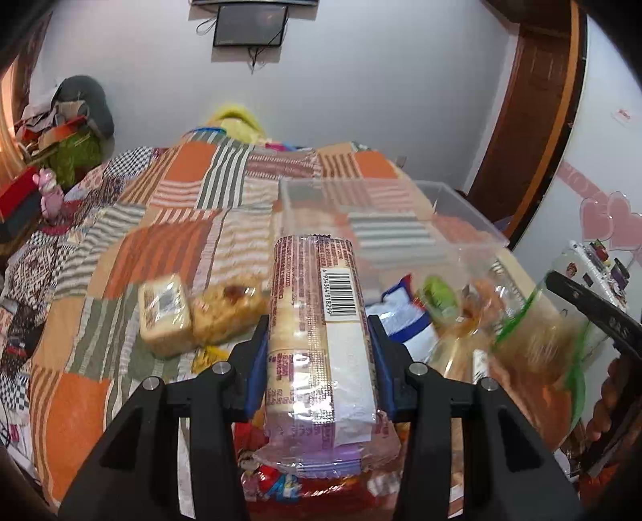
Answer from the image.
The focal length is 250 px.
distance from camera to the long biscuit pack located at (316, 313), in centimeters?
9.7 cm
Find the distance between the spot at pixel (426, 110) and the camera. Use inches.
59.4 in
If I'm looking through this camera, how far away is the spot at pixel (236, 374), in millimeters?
74 mm
